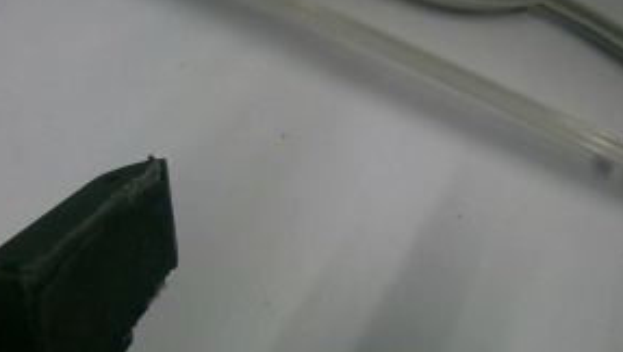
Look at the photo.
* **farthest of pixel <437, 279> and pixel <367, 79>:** Pixel <367, 79>
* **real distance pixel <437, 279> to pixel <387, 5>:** 14.0 cm
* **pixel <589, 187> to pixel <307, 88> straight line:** 12.1 cm
